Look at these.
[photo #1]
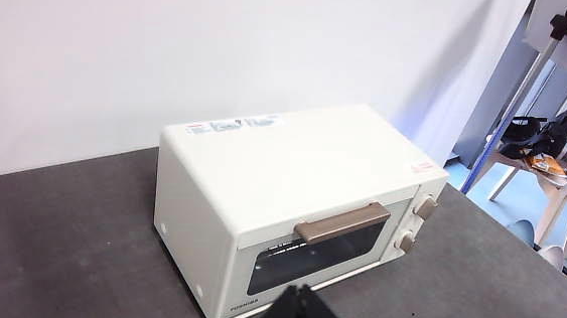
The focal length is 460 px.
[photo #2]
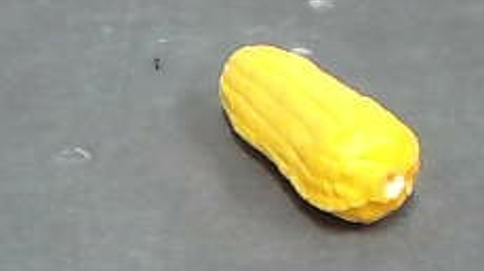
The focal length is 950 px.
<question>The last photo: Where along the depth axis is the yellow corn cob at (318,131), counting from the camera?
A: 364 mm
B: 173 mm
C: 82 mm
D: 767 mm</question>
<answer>A</answer>
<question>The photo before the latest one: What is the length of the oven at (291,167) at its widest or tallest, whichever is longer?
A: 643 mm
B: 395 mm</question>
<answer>B</answer>
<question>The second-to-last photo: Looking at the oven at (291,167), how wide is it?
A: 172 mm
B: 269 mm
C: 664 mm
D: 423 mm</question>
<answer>B</answer>
